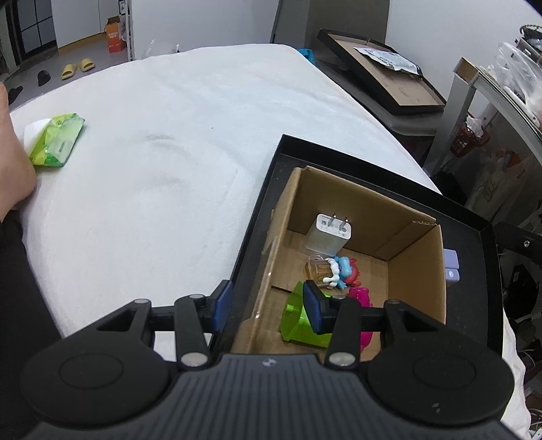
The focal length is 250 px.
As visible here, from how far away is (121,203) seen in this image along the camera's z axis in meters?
0.269

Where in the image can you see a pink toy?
[361, 293]

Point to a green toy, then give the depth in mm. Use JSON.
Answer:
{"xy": [295, 322], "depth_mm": 193}

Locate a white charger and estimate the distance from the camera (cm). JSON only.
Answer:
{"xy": [329, 233], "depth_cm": 23.2}

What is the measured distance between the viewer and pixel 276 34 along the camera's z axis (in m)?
1.312

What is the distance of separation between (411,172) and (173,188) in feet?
1.249

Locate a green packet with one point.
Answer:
(56,140)

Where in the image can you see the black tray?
(488, 271)

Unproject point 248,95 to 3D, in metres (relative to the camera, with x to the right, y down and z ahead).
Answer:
(-0.037, -0.239, 0.420)

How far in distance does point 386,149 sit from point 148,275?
0.420 metres

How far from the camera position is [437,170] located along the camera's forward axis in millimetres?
651

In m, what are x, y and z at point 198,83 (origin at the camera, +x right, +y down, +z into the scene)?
(-0.136, -0.276, 0.423)

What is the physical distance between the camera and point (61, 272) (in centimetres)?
21.3

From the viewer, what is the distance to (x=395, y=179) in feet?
1.086

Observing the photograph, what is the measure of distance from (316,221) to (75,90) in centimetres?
58.0

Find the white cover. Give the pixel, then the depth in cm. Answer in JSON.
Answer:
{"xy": [169, 169], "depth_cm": 30.5}

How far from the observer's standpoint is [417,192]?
0.336m

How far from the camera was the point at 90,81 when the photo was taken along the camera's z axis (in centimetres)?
39.9

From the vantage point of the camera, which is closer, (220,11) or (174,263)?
(174,263)

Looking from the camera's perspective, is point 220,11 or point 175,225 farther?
point 220,11

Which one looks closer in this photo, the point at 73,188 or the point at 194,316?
the point at 194,316

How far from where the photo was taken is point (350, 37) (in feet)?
2.076

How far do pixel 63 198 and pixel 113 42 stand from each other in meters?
1.951
